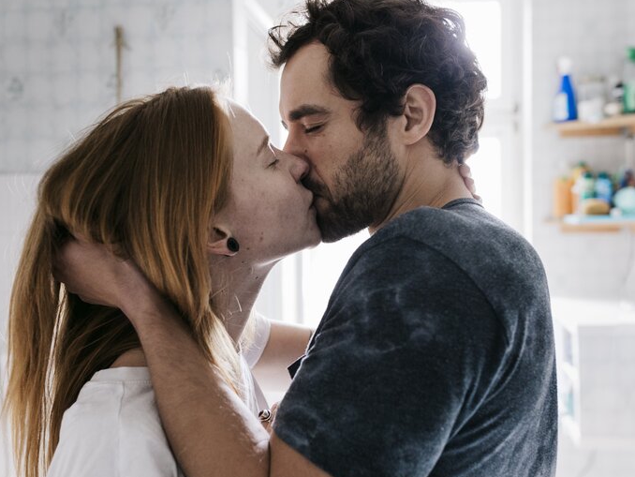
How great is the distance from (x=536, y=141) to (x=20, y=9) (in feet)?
7.60

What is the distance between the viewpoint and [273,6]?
3.17 m

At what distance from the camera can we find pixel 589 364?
2.38m

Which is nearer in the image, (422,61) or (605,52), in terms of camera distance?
(422,61)

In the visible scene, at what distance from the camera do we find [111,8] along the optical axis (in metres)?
2.25

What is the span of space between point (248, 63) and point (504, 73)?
1.40m

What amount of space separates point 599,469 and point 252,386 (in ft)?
8.50

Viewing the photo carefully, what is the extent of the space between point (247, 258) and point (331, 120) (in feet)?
0.88

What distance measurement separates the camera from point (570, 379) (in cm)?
253

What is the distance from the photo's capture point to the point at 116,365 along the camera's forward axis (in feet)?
2.92

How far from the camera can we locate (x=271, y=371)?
54.7 inches

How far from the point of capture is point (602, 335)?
2.35m

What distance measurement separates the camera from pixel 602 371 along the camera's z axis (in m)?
2.37

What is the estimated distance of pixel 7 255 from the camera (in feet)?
7.46

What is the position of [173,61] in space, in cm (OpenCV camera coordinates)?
(-50, -62, 224)

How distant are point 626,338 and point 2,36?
2503mm

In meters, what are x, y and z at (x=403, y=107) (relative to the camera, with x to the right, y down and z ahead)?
(0.14, -0.21, 1.05)

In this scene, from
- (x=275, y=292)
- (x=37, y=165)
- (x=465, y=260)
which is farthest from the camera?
(x=275, y=292)

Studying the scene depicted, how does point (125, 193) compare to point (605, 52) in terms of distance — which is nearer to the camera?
point (125, 193)

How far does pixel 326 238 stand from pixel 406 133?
232 millimetres

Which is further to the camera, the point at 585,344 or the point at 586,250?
the point at 586,250

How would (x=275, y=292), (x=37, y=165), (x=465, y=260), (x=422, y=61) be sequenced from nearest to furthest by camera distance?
1. (x=465, y=260)
2. (x=422, y=61)
3. (x=37, y=165)
4. (x=275, y=292)

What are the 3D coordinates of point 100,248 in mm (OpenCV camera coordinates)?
(-303, 14, 897)
